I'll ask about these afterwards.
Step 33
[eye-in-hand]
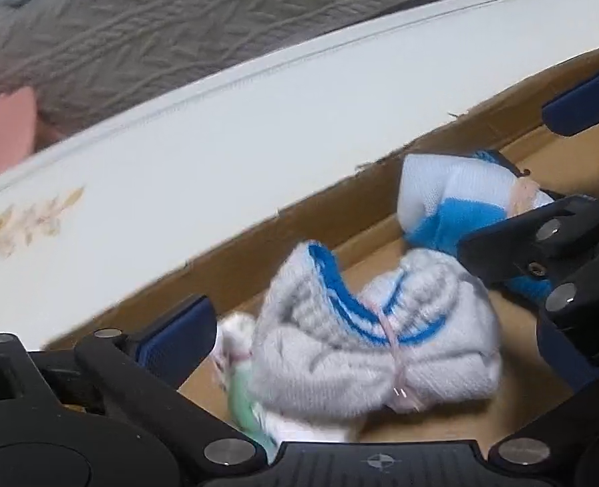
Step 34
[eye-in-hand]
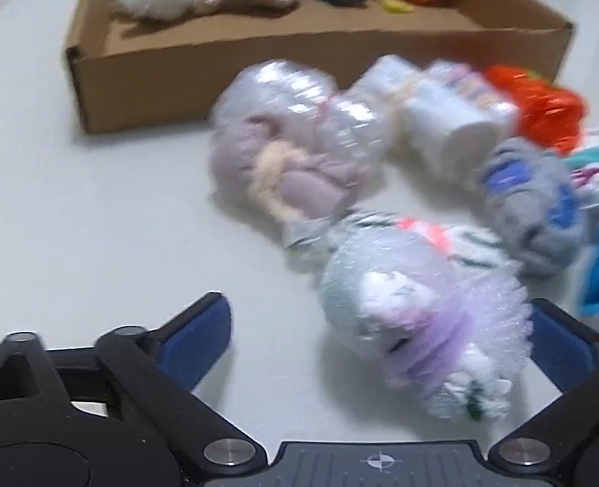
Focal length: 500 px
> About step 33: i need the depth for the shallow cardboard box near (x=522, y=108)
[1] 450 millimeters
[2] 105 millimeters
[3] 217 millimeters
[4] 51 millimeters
3
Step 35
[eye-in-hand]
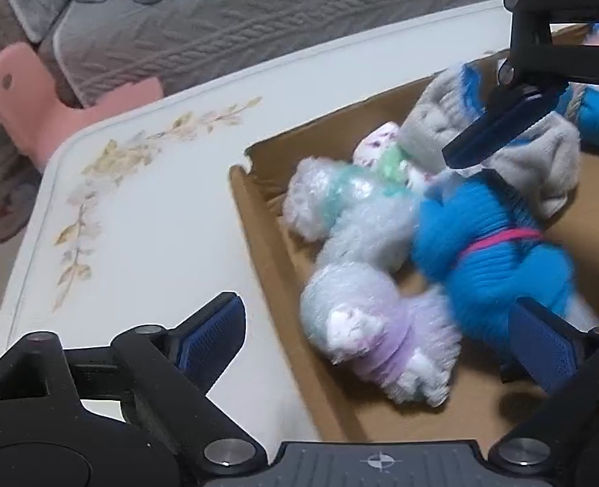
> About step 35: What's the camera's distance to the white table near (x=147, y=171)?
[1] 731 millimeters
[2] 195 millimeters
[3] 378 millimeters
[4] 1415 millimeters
3
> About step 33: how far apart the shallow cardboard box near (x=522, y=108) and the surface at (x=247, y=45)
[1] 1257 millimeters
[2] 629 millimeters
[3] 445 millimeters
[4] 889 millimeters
4
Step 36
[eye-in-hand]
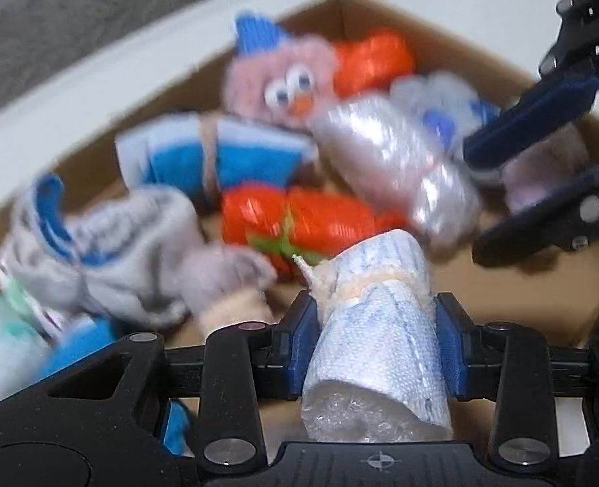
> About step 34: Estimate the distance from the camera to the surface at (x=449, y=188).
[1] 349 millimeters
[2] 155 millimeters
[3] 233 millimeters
3
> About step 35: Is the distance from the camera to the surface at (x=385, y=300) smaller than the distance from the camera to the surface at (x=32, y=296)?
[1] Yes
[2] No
1
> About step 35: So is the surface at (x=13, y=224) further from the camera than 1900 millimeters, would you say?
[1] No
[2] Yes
1
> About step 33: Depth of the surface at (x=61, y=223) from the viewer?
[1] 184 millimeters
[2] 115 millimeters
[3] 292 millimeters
3
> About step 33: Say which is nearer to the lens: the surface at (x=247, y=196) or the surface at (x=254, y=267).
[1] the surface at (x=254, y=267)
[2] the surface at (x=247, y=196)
1
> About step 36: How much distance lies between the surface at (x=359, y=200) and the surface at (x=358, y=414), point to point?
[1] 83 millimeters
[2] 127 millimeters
2
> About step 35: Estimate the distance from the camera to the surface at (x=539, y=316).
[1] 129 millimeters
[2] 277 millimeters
1
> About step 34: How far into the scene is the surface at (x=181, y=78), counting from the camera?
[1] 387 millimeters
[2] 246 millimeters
2
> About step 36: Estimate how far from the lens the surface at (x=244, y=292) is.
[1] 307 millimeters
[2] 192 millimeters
2
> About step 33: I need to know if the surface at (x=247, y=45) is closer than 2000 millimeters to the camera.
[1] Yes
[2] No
1
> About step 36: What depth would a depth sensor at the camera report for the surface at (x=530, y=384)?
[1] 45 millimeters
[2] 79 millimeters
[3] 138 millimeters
2
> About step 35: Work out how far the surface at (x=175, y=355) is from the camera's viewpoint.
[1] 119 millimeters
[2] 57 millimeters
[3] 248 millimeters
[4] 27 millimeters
1
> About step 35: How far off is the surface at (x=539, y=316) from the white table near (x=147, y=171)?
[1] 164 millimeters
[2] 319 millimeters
2
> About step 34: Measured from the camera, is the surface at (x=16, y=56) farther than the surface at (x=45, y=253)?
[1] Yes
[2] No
1
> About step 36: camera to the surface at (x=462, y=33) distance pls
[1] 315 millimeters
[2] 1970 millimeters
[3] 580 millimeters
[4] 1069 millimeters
1
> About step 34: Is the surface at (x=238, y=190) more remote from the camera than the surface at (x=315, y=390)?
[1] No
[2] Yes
2
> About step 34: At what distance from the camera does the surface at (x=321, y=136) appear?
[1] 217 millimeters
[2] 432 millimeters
1
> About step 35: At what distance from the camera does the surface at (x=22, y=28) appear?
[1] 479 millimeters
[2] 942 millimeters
2
